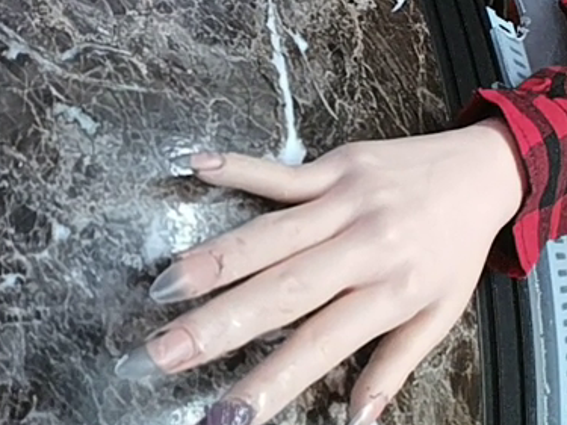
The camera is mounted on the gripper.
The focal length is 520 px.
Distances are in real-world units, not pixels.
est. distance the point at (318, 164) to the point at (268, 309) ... 2.5 in
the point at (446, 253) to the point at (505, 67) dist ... 7.9 in
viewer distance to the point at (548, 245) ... 12.2 in
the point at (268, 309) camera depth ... 5.7 in
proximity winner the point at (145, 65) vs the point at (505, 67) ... the point at (145, 65)
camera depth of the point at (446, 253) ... 7.6 in
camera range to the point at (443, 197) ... 7.8 in
